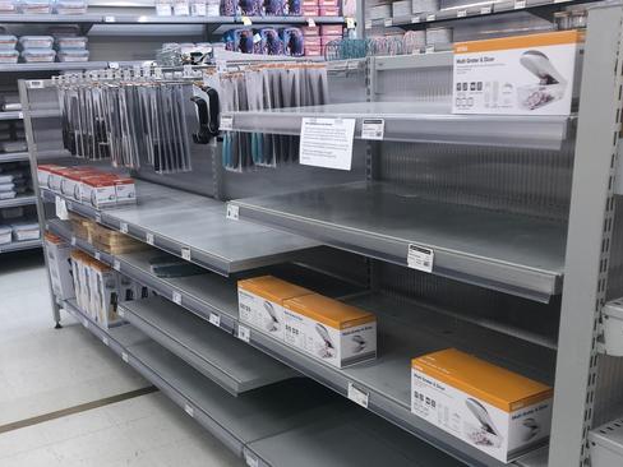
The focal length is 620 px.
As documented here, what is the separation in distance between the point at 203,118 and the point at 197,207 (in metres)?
0.68

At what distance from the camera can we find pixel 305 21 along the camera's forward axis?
21.3ft

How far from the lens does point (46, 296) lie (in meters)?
4.70

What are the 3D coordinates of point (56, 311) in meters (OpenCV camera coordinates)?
(-1.67, 0.51, 4.00)

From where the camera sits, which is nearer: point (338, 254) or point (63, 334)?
point (338, 254)

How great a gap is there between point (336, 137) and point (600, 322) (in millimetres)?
736

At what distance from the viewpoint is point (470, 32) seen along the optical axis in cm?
570

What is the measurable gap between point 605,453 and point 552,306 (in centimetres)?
64

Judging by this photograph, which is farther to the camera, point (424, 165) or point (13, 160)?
point (13, 160)

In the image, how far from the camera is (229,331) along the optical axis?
2.17m

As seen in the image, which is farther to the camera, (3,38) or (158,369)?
(3,38)

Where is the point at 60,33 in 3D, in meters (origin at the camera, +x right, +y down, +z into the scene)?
(-2.29, -1.82, 5.59)

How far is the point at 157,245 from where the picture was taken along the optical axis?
8.26ft

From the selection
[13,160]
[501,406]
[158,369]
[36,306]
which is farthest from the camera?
[13,160]

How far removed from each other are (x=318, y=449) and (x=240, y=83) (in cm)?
135

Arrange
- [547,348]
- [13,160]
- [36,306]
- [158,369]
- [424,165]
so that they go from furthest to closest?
[13,160]
[36,306]
[158,369]
[424,165]
[547,348]

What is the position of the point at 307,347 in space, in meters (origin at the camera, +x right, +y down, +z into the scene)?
(-0.01, 0.34, 1.82)

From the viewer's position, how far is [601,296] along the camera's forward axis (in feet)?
3.53

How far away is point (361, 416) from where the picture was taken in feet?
7.50

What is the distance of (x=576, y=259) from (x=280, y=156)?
1.45m

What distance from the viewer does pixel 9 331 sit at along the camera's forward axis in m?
3.97

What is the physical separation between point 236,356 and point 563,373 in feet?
4.73

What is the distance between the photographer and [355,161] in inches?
93.9
